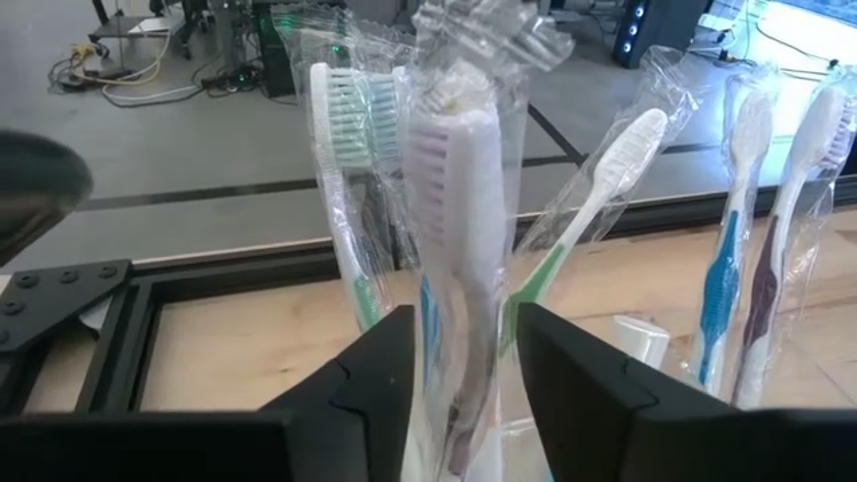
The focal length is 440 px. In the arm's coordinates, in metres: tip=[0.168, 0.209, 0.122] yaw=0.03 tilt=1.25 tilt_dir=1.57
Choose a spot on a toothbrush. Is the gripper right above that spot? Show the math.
Toothbrush: pixel (825, 131)
Going straight down, the gripper lands at: (453, 401)
Offset right in the image ≈ 0.143 m
Offset up in the image ≈ 0.085 m
Image right, in the arm's axes = (cos(yaw), sin(yaw)) = (cos(0.03), sin(0.03)) = (1.000, 0.030)
Image up, in the arm's axes = (-sin(yaw), cos(yaw)) = (-0.030, 1.000)
Move = offset right · image right + offset up · image up = 0.143 · (1.000, 0.030) + 0.085 · (-0.030, 1.000) = (0.140, 0.089) m
New position = tip + move = (0.168, 0.209) + (0.140, 0.089) = (0.308, 0.298) m
Distance to move = √(0.140² + 0.089²) = 0.166 m
Lined up (within 0.02 m)? 0.166 ≥ 0.02, so no
